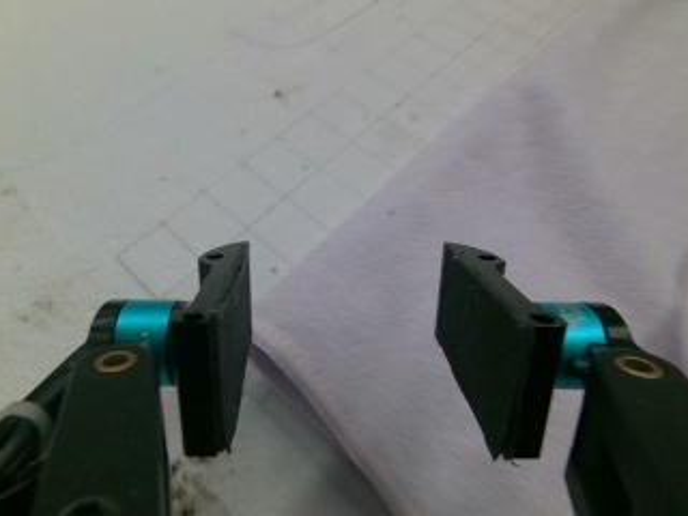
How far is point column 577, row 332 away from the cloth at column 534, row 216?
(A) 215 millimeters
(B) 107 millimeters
B
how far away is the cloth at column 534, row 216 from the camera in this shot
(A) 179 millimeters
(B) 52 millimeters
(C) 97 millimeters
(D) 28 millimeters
A
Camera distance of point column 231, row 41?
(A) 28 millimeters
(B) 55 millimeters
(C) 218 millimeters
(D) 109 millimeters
C
